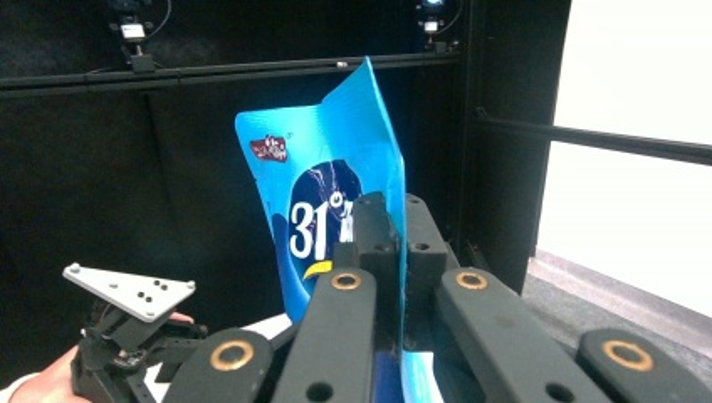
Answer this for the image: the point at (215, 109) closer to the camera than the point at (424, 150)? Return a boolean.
True
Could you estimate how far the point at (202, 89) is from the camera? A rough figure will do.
Roughly 1.0 m.
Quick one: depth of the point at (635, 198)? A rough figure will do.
Roughly 1.4 m.
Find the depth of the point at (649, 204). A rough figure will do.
Roughly 1.4 m.
